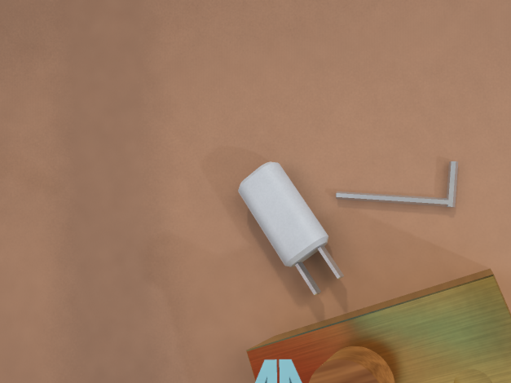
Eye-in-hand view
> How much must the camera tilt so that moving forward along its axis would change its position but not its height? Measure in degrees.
64°.
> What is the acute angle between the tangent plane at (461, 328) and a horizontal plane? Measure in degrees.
0°.
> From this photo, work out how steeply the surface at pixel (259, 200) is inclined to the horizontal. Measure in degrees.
2°.
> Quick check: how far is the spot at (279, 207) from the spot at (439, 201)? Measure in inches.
3 in.
